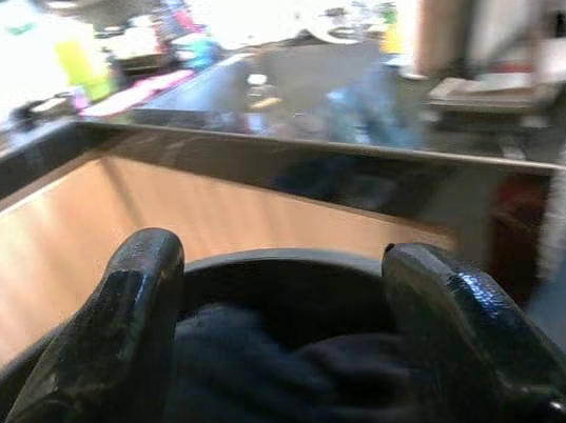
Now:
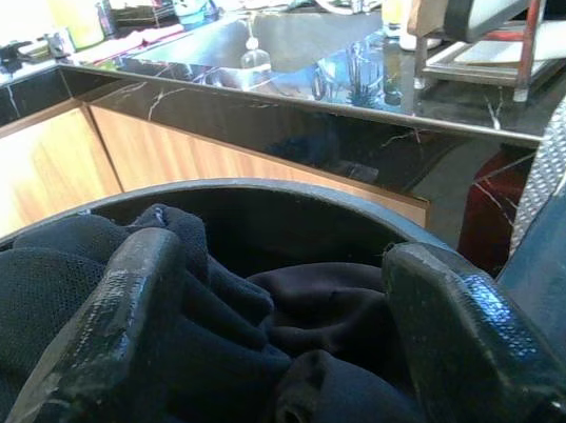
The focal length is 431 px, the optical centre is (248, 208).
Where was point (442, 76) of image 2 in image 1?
[450, 108]
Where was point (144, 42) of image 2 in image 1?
[154, 91]
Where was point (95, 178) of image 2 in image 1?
[117, 224]
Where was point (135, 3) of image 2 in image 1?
[141, 53]
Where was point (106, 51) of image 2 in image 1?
[119, 102]
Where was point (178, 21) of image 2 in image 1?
[183, 65]
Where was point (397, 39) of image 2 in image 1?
[400, 68]
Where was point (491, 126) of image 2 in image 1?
[503, 156]
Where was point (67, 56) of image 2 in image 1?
[82, 111]
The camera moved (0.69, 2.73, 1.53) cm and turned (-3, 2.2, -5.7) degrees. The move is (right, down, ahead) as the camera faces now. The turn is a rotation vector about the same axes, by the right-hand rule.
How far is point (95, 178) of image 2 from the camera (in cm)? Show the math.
In image 1: (117, 224)
Lens distortion: small
Corrected for the turn = (117, 224) rotated by (3, -2.2, 5.7) degrees = (99, 187)
Shift in y = 187 − 178 = 9 px, too small to triangulate
Depth by eye ≈ 124.4 cm
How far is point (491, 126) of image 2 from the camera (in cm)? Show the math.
In image 1: (503, 156)
Lens distortion: small
Corrected for the turn = (503, 156) rotated by (3, -2.2, 5.7) degrees = (488, 159)
Shift in y = 159 − 126 = 33 px
Pixels from centre = 159 − 208 = -49 px
Depth = (focal length × move down − pixels from centre × move ahead) / shift = (431 × 2.73 − (-49) × 1.53) / 33 = (1176.63 − (-74.97)) / 33 = 1251.6 / 33 = 37.9 cm
